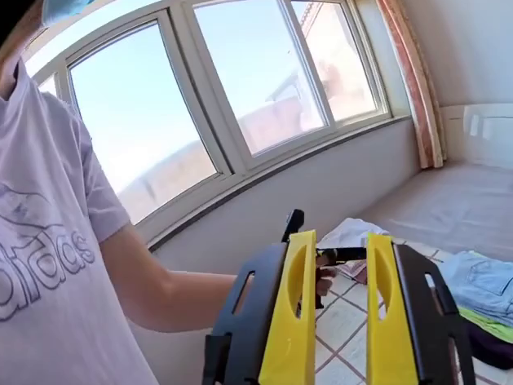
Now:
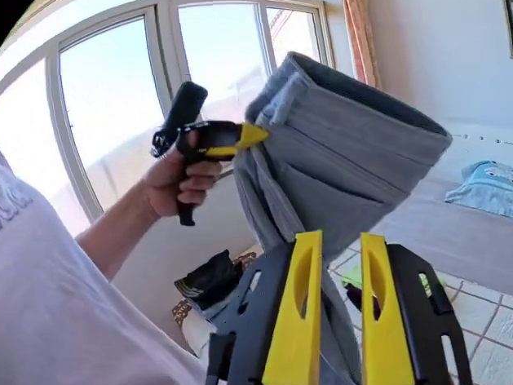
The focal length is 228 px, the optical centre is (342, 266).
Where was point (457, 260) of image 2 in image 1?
out of view
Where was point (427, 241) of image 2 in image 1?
[509, 239]
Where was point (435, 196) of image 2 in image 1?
[506, 187]
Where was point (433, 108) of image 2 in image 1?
[487, 90]
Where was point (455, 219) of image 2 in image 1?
out of view
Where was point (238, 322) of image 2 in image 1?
on the gripper
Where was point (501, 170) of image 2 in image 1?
out of view
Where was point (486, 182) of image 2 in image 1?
out of view
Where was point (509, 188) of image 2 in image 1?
out of view
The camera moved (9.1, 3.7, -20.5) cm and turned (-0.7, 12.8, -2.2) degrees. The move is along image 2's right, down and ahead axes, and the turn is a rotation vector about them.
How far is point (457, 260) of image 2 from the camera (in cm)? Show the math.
In image 1: out of view, so can't triangulate
Estimated depth ≈ 115.1 cm
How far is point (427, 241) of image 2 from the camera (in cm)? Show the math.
In image 1: (509, 239)
Lens distortion: too large to triangulate
Estimated depth ≈ 133.0 cm
